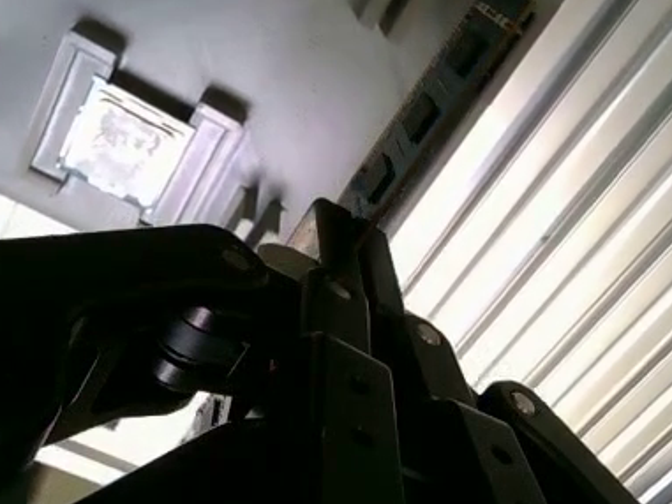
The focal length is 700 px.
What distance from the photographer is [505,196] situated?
273 mm

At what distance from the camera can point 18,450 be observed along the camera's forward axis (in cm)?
6.8

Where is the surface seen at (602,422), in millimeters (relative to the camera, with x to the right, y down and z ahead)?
(126, 81, 332)

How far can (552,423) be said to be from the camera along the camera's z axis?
0.375ft

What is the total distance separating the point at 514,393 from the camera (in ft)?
0.39

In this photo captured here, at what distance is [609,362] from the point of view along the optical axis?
31.5 centimetres

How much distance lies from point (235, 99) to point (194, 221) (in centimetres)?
4.9

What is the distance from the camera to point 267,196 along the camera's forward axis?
0.26 m

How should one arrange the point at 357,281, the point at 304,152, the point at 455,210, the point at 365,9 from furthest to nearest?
the point at 455,210 > the point at 304,152 > the point at 365,9 > the point at 357,281

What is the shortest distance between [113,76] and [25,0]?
0.04 m

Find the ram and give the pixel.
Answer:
(450, 64)

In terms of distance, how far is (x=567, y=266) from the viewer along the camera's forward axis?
29.0cm

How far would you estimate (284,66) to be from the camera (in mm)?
239

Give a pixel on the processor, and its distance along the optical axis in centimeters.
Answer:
(119, 143), 23.7 centimeters

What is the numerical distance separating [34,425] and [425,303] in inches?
9.31

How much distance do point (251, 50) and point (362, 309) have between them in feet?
0.48

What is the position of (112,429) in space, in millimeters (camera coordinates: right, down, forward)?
(-106, 84, 324)

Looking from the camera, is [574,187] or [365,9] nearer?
[365,9]

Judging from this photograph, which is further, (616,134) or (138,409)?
(616,134)
